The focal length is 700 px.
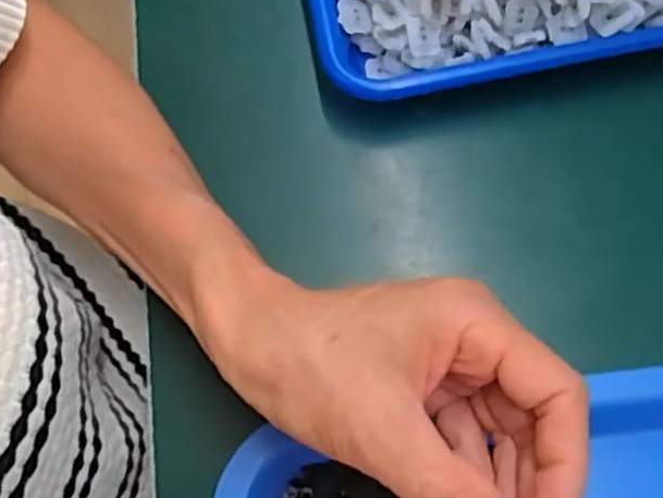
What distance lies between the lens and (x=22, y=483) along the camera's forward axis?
0.826 ft

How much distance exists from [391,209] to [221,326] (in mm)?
137

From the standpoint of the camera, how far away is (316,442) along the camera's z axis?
226 mm

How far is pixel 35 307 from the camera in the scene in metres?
0.261

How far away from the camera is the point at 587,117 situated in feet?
1.161

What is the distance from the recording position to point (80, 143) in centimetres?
29.9

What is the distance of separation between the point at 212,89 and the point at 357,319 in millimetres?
203

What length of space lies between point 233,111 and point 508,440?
220 mm

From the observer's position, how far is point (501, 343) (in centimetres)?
22.0

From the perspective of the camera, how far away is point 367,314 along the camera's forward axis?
0.228m

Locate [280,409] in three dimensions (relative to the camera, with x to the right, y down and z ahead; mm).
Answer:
(-14, 48, 229)

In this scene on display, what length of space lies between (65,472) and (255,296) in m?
0.098

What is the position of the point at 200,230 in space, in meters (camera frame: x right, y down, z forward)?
(-0.047, -0.008, 0.270)

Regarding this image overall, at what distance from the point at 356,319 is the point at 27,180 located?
18.6 cm

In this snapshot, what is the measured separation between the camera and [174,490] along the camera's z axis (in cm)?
32.3

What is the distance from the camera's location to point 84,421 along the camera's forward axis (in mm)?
291

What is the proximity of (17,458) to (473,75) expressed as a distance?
247 millimetres

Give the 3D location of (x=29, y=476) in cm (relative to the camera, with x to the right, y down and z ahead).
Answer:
(-9.6, 7.1, 25.4)
